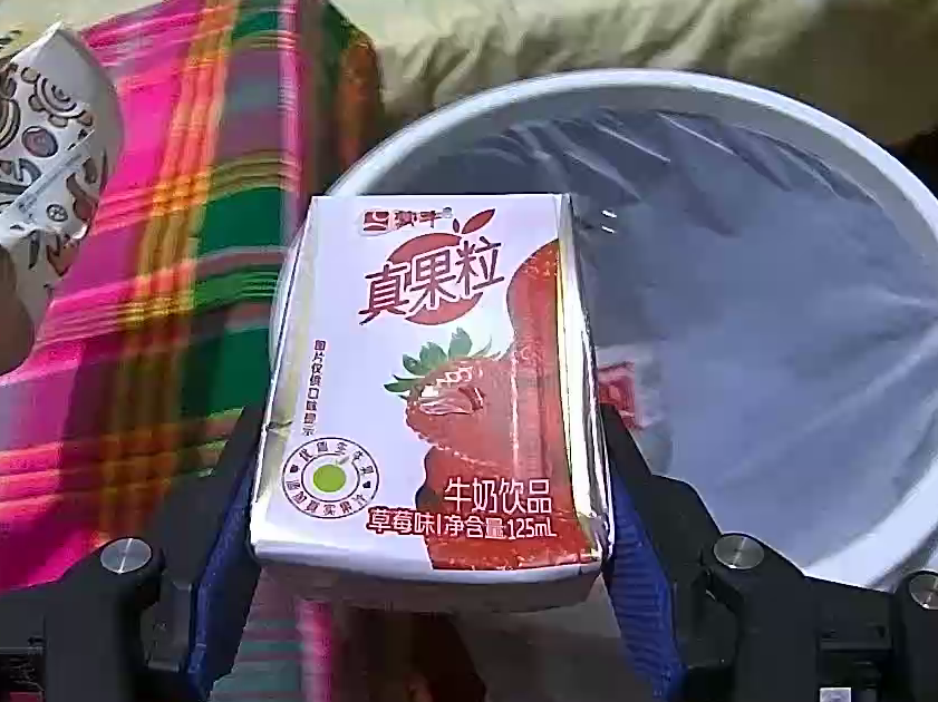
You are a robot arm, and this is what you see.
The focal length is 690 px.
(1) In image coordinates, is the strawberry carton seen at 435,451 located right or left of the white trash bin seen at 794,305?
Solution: Left
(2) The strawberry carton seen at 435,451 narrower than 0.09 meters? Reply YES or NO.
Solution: YES
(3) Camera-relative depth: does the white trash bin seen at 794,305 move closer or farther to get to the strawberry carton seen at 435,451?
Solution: Closer
